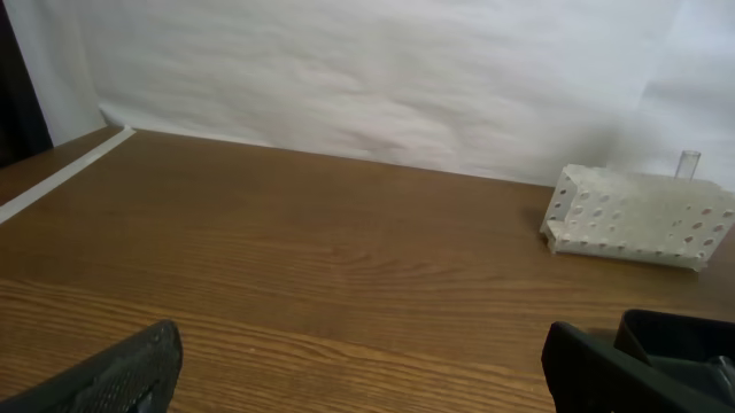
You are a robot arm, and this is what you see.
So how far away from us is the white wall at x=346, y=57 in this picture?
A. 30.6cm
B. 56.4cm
B
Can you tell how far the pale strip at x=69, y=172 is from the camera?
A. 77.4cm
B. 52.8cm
B
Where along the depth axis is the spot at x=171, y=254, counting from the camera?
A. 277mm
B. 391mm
B
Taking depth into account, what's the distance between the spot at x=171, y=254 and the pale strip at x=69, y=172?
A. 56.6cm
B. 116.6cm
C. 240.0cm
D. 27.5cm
D
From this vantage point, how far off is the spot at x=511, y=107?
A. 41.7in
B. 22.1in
B
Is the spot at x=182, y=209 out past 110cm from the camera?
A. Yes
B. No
B
